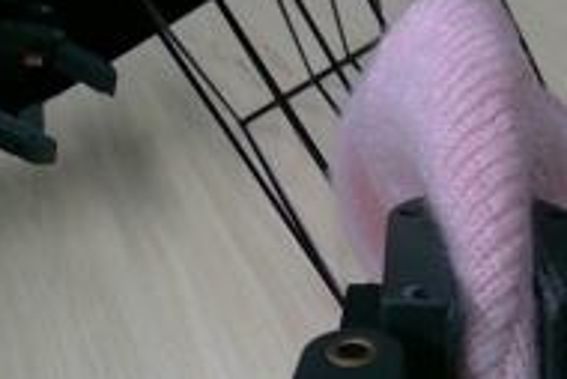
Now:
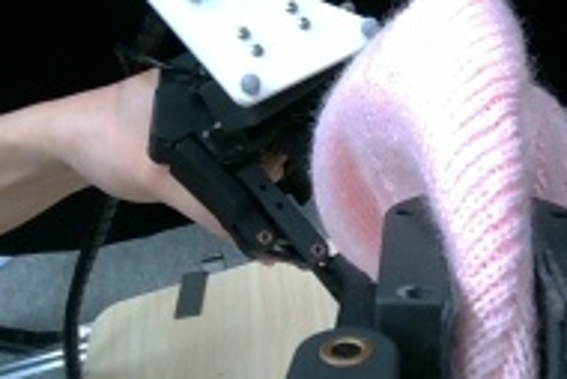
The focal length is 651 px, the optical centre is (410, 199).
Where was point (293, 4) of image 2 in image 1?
moved
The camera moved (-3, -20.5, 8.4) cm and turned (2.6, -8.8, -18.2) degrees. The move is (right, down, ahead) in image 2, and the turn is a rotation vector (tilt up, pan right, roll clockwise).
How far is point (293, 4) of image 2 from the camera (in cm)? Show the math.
Same point in image 1: it moved, so can't triangulate
Depth by eye ≈ 22.0 cm
